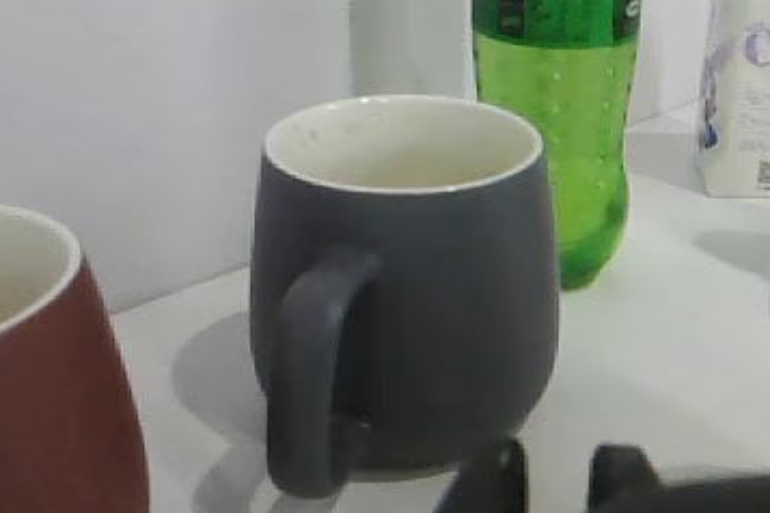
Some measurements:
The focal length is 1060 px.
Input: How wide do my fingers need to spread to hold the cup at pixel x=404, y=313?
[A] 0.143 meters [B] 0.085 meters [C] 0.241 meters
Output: B
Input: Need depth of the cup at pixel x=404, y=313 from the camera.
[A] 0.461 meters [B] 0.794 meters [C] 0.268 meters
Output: C
